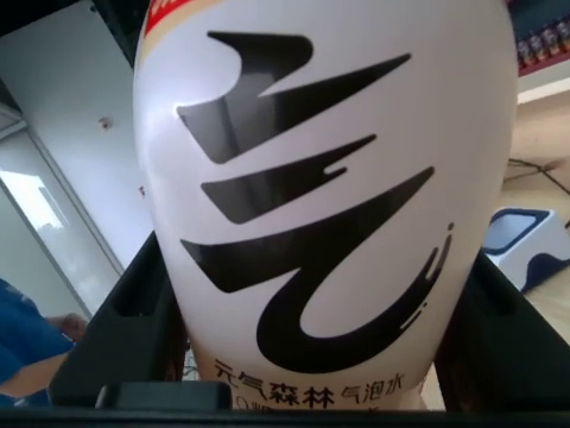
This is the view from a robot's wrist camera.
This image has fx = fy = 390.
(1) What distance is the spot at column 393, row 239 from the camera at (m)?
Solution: 0.06 m.
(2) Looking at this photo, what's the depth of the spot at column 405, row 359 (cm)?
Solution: 8 cm.
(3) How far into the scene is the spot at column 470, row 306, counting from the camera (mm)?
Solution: 82 mm.
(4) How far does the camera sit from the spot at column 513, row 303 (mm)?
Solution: 82 mm.
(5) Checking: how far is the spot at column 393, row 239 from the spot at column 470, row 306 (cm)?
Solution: 3 cm.
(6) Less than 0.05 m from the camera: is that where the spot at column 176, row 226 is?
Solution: No.
